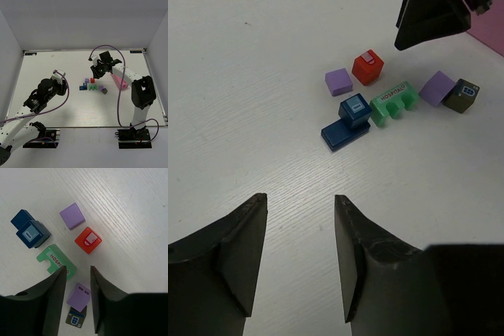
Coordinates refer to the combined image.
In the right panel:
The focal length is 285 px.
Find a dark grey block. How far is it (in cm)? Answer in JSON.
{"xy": [463, 95], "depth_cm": 37.1}
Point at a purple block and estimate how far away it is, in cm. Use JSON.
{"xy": [338, 82], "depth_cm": 39.2}
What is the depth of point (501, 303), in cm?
2.9
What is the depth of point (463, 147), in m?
0.381
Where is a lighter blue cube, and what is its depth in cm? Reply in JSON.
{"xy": [355, 108], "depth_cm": 34.6}
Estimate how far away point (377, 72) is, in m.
0.396
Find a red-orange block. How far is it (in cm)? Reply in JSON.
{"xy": [367, 67], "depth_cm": 38.3}
